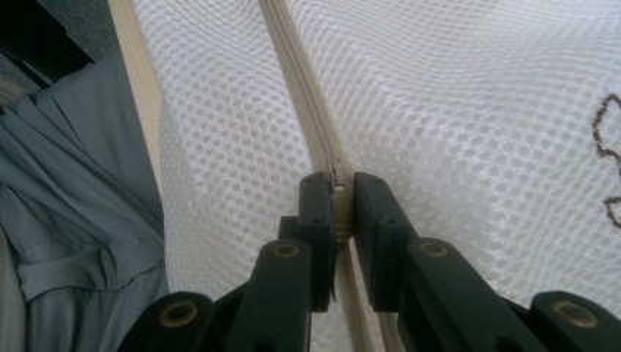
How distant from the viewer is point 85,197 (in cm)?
22.0

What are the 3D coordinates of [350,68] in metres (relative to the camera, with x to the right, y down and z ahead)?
(0.016, -0.043, 0.127)

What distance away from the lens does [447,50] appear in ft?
0.482

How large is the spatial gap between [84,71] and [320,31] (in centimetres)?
23.5

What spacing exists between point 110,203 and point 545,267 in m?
0.247

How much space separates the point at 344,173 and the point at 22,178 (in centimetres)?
23.8

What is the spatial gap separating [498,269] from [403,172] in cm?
4.5

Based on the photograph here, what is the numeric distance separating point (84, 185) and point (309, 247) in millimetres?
221

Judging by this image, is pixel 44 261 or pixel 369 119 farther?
pixel 44 261

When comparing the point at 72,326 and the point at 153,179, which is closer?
the point at 72,326

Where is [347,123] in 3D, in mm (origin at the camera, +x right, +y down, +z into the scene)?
(12, -17, 105)

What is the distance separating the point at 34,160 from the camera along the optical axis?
22.2 centimetres

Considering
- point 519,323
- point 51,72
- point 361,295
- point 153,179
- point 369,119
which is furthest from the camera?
point 51,72

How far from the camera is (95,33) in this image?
0.800m

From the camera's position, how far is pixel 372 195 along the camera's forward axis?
0.273 feet

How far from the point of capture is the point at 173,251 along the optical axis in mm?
128

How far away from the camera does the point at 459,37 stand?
15.0 centimetres

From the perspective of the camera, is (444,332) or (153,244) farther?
(153,244)

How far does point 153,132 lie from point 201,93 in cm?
7.1

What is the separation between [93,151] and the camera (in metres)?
0.232

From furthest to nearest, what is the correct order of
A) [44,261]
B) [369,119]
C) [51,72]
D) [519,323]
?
[51,72]
[44,261]
[369,119]
[519,323]

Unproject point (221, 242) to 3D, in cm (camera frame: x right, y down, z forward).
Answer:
(-2.8, 2.2, 10.2)

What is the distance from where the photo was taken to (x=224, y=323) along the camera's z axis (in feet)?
0.200
